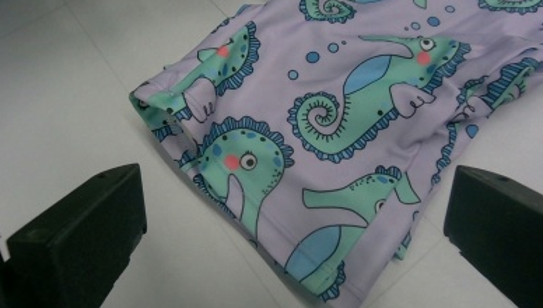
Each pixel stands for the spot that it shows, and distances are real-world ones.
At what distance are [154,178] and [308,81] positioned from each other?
0.109 meters

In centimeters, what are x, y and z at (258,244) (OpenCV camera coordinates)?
(-0.7, 4.9, 16.5)

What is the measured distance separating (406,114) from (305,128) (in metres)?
0.055

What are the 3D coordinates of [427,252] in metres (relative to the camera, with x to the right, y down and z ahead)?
(0.083, 0.052, 0.162)

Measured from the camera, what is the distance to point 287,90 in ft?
0.583

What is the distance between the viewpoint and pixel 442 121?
161 millimetres

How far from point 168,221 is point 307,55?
12.7 cm

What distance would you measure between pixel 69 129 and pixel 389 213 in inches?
7.98

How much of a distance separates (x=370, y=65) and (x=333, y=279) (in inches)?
4.81

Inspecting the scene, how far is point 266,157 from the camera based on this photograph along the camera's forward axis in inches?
6.35

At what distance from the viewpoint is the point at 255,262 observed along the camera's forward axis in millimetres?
163

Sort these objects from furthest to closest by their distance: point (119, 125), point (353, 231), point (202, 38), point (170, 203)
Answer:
point (202, 38)
point (119, 125)
point (170, 203)
point (353, 231)

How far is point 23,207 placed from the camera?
178mm

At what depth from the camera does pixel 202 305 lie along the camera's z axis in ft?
0.512

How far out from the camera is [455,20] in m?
0.206

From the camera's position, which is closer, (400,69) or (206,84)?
(206,84)

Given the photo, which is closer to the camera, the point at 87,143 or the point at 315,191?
the point at 315,191

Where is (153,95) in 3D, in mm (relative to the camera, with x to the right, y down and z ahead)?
(-57, -28, 146)

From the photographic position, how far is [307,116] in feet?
0.571

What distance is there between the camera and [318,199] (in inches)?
6.17

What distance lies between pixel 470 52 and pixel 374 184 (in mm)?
98

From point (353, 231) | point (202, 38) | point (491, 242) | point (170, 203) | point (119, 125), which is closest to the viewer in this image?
point (491, 242)

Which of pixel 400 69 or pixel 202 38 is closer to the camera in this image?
pixel 400 69
